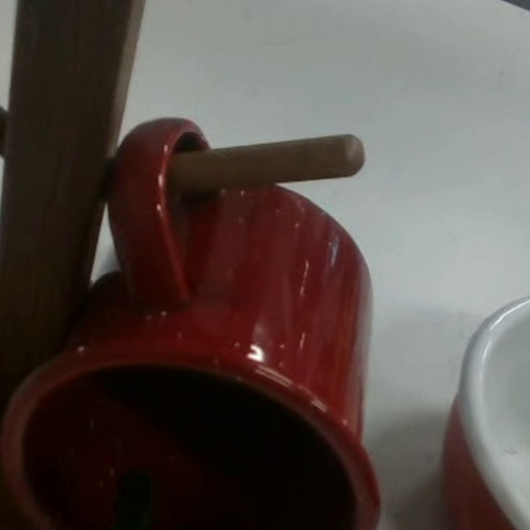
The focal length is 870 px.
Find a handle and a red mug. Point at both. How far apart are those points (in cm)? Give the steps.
Handle: at (148, 253), depth ≈ 21.5 cm
Red mug: at (210, 372), depth ≈ 21.3 cm
Difference in the image plane ≈ 3.3 cm
Depth difference = 21.5 − 21.3 = 0.2 cm
Distance = √(difference in the image plane² + depth difference²) = √(3.3² + 0.2²) = 3.3 cm
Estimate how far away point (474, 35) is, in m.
0.652
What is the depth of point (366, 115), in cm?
54.8
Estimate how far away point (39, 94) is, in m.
0.199
